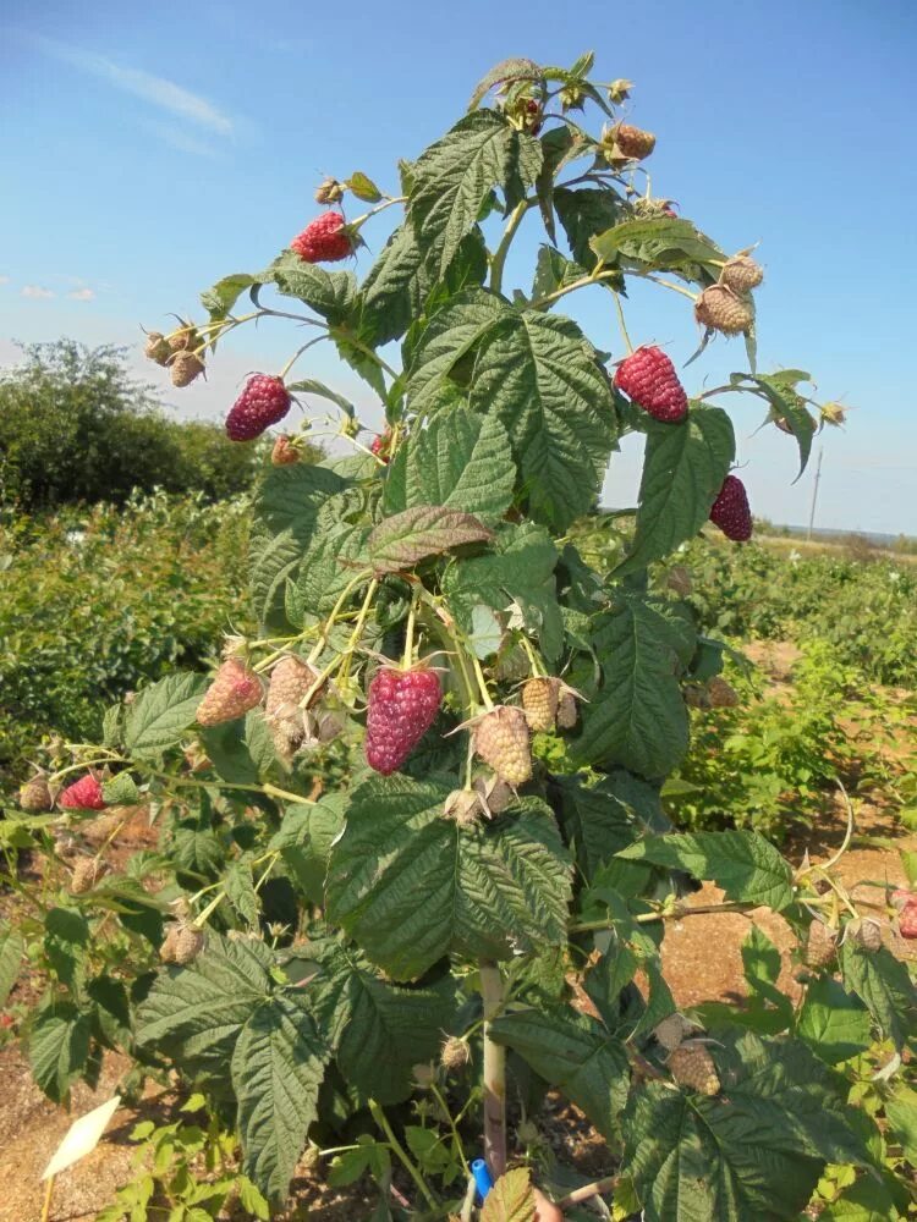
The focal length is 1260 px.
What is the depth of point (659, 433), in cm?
45.0
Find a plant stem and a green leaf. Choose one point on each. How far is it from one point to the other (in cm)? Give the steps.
Plant stem: at (493, 1072), depth ≈ 52.8 cm
Green leaf: at (445, 878), depth ≈ 41.2 cm
Difference in the image plane ≈ 10.7 cm
Depth difference = 52.8 − 41.2 = 11.6 cm
Distance = √(difference in the image plane² + depth difference²) = √(10.7² + 11.6²) = 15.8 cm
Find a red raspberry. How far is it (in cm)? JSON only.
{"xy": [399, 715], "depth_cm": 37.5}
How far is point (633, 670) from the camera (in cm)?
47.8
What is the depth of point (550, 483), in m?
0.436
